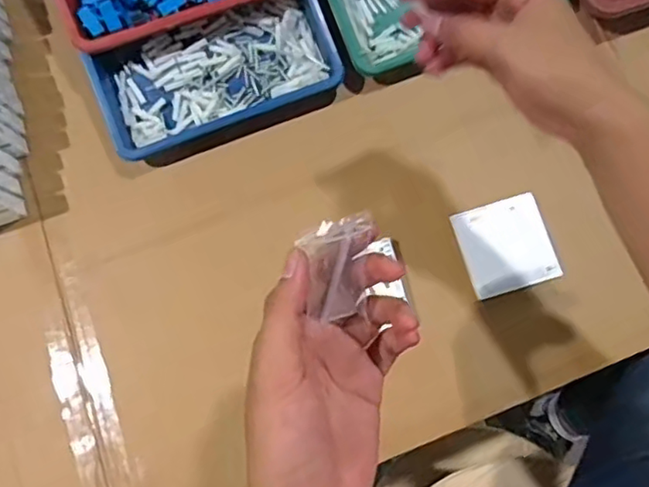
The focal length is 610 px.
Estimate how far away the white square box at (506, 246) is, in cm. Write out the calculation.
Endpoints: (491, 202), (521, 289)
True size ≈ 8.9 cm
Apparent size = √((521 − 491)² + (289 − 202)²) = 92 px
Distance from the camera = focal length × true size ÷ apparent size = 610 × 8.9 ÷ 92 = 59.0 cm
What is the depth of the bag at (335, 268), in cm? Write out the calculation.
Endpoints: (337, 220), (337, 322)
True size ≈ 5.6 cm
Apparent size = 322 − 220 = 102 px
Distance from the camera = focal length × true size ÷ apparent size = 610 × 5.6 ÷ 102 = 33.5 cm
